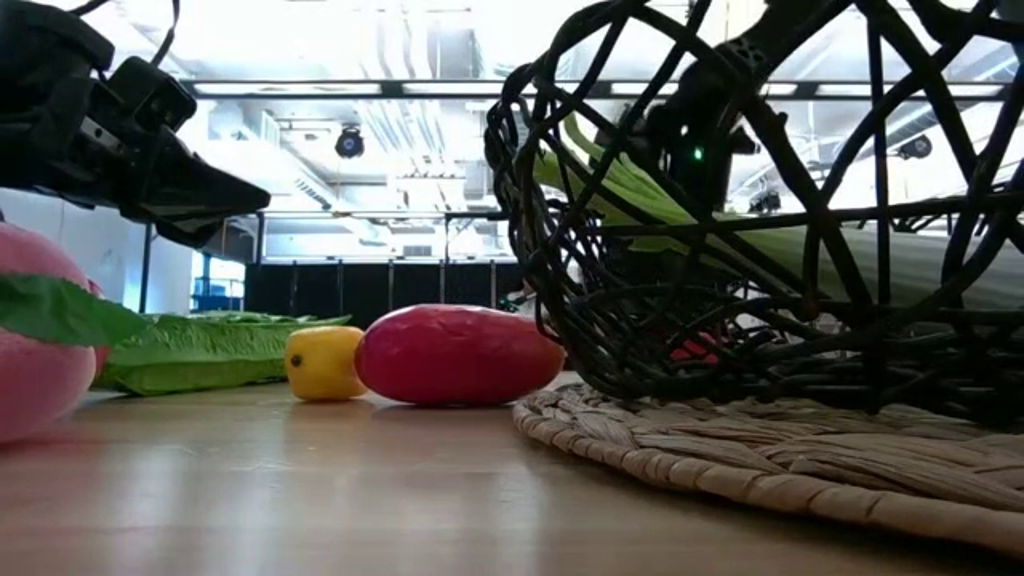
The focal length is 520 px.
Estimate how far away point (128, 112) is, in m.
0.375
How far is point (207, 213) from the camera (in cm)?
38.2
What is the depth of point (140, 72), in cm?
38.2
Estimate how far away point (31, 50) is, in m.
0.371
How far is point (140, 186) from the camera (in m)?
0.353
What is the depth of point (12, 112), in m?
0.372
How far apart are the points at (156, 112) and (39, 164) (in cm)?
11.5
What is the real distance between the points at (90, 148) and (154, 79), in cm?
8.2
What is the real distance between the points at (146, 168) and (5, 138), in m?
0.103
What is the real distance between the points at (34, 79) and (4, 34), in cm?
3.8
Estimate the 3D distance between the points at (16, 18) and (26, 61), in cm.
3.3
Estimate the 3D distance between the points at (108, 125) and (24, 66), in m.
0.074
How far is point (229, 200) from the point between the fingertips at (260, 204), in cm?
2.0
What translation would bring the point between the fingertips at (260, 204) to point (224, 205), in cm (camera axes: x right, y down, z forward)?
-2.0, 0.3, -1.2
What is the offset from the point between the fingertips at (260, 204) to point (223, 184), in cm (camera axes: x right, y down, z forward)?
-2.2, -1.2, -1.0
